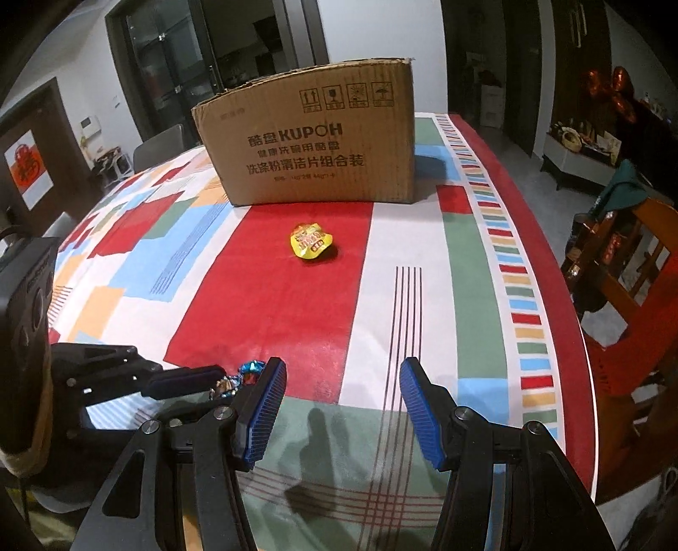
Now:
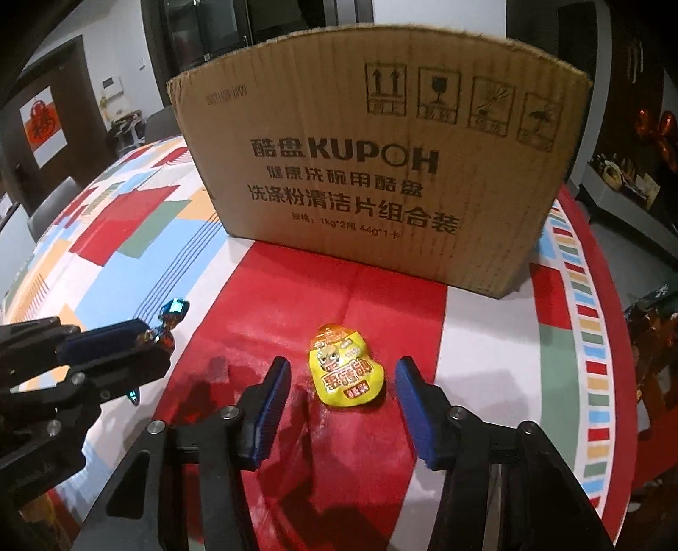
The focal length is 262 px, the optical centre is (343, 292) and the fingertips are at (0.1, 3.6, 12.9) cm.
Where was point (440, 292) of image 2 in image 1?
[368, 206]
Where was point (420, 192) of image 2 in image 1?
[338, 146]
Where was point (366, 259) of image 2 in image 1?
[321, 197]
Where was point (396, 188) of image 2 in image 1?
[326, 147]
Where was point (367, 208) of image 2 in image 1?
[314, 163]
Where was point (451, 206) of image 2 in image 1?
[356, 149]
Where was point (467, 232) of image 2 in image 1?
[370, 162]
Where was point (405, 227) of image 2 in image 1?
[336, 169]
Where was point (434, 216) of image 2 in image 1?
[349, 157]
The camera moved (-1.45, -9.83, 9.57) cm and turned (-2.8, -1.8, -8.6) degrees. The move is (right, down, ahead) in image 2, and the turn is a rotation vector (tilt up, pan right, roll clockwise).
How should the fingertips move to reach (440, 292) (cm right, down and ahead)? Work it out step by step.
Match in image 1: (368, 206)
Lens distortion: small
Corrected for the turn = (368, 206) rotated by (2.8, 1.8, 8.6) degrees = (391, 197)
Parallax in y = 197 − 292 = -95 px
Pixels from centre = 197 − 292 = -95 px
Depth = (focal length × move down − pixels from centre × move ahead) ÷ parallax = (262 × (-9.83) − (-95) × 9.57) ÷ (-95) = (-2575.46 − (-909.15)) ÷ (-95) = -1666.31 ÷ (-95) = 17.5 cm
Right of the camera ≈ 6.8 cm
Down from the camera ≈ 0.0 cm
Offset = (right, down, depth) − fingertips = (6.8, 0.0, 17.5) − (0.1, 3.6, 12.9) = (6.7, -3.6, 4.6) cm
Between the fingers? no
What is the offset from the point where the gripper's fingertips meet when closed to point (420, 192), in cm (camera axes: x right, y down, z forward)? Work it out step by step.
Match in image 1: (338, 146)
Lens distortion: too large to triangulate
Depth by eye ≈ 11.9 cm
Right of the camera ≈ 3.8 cm
Down from the camera ≈ -4.9 cm
Offset = (right, down, depth) − fingertips = (3.8, -4.9, 11.9) − (0.1, 3.6, 12.9) = (3.7, -8.5, -1.0) cm
Between the fingers? no
